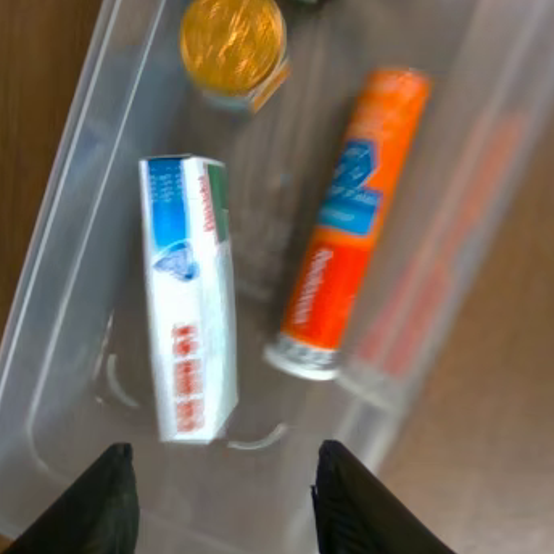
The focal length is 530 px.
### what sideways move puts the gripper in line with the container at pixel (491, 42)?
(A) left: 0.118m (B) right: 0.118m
(B) right: 0.118m

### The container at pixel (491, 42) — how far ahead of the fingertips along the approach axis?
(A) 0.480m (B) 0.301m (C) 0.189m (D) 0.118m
(C) 0.189m

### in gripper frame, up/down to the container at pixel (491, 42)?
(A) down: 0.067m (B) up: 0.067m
(B) up: 0.067m

